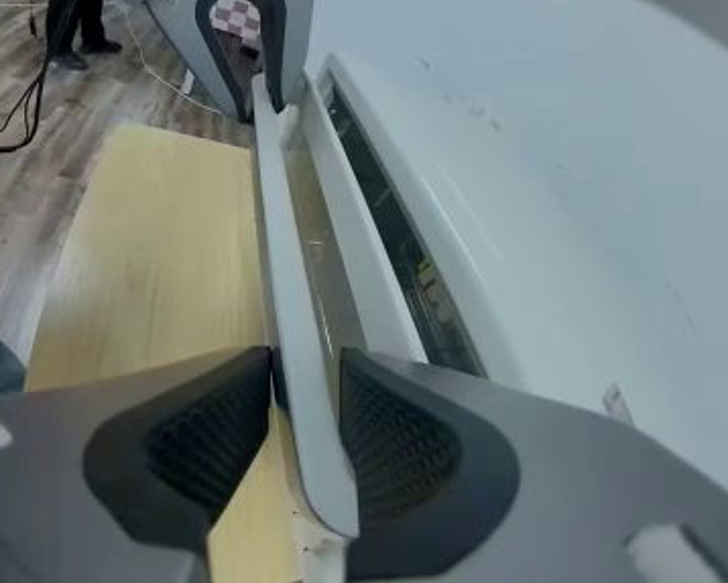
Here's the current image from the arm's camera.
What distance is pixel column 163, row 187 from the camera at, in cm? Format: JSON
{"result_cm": 35.4}
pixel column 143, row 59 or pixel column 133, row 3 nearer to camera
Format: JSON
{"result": "pixel column 133, row 3"}
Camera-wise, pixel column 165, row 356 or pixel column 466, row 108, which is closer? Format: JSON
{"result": "pixel column 165, row 356"}
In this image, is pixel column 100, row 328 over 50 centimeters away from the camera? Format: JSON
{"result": false}
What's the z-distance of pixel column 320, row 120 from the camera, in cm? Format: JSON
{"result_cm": 16.4}
